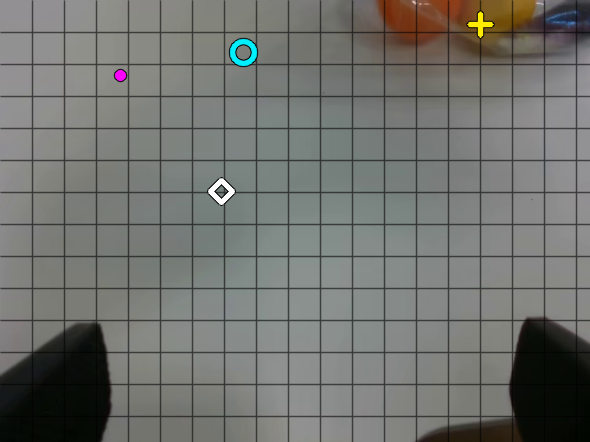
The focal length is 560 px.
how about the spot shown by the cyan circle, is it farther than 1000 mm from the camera nope
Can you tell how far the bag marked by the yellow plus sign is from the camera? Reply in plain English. The camera sees the bag marked by the yellow plus sign at a depth of 514 mm.
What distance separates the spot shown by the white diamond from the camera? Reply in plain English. The distance from the camera to the spot shown by the white diamond is 471 mm.
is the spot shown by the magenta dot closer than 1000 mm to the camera yep
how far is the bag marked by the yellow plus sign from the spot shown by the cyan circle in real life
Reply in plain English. Taking depth into account, the spot shown by the cyan circle and the bag marked by the yellow plus sign are 226 mm apart.
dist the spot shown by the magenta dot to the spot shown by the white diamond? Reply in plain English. A straight line from the spot shown by the magenta dot to the spot shown by the white diamond would be 172 mm long.
